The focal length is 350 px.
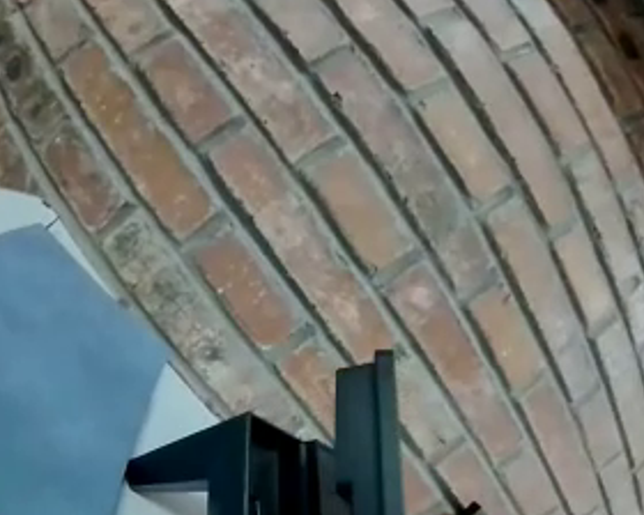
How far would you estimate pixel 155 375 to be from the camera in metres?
0.24

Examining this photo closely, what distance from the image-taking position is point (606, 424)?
1.001 ft

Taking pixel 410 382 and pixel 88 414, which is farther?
pixel 410 382

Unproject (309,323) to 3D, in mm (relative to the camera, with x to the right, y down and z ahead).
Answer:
(-12, 57, 309)

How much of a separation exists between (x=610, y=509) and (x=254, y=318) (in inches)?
21.44

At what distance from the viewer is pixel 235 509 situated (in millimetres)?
110

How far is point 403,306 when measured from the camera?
312mm

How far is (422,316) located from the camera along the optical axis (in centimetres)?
31.2

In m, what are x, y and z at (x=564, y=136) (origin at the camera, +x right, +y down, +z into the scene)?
(0.244, -0.144, 0.327)

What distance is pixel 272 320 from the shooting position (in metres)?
0.31

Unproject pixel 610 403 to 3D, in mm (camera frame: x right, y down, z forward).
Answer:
(351, 152, 307)

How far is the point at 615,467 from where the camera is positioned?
0.30 meters

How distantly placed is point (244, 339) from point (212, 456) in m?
0.18

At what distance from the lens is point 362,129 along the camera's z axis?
12.66 inches

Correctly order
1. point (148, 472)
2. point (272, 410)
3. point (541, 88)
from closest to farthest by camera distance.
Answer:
point (148, 472) → point (272, 410) → point (541, 88)

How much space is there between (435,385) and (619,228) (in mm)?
281

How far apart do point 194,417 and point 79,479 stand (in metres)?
0.15

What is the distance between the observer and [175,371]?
0.30 metres

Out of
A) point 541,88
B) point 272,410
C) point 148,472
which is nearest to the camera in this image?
point 148,472

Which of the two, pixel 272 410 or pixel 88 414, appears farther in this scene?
pixel 272 410

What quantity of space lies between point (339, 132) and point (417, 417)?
0.28 metres

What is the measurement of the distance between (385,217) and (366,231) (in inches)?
0.82
